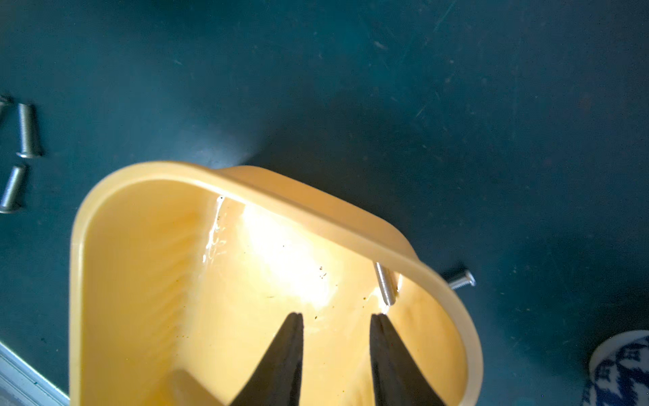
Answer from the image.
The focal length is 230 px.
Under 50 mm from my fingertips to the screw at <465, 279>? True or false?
false

